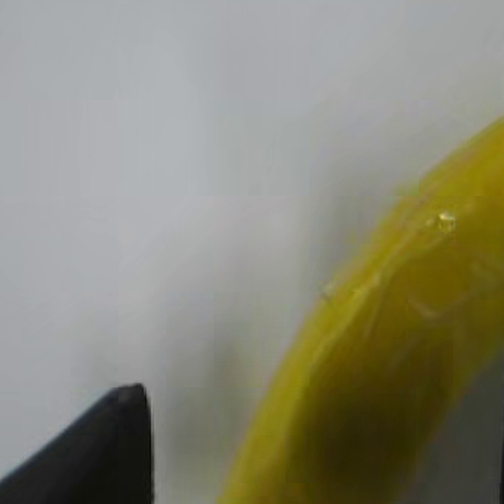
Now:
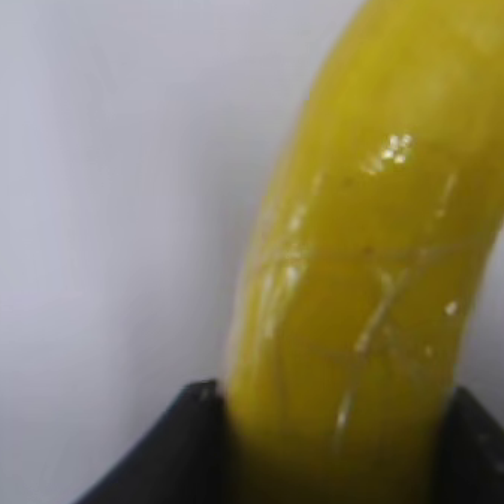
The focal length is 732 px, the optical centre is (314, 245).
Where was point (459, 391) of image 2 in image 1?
on the gripper
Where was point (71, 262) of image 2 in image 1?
[270, 226]
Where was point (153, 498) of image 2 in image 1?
on the gripper
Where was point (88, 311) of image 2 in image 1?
[281, 268]
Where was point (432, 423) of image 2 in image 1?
on the gripper
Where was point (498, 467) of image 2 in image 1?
on the gripper
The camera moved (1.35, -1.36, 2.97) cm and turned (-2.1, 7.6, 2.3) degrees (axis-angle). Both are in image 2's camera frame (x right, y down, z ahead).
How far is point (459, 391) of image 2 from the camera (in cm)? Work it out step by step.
Same point in image 1: it moves with the camera, so can't triangulate
Depth ≈ 11.8 cm
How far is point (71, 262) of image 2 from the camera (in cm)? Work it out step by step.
Same point in image 1: (270, 226)
Lens distortion: small
With the camera's turn undone = (270, 226) rotated by (2.1, -7.6, -2.3) degrees = (170, 202)
Parallax in x = 170 - 71 = 99 px
Pixels from centre = 170 - 314 = -144 px
Depth = (focal length × move right - pixels from centre × move ahead) / parallax = (732 × 1.35 - (-144) × 2.97) / 99 = (988.2 - (-427.68)) / 99 = 1415.88 / 99 = 14.3 cm
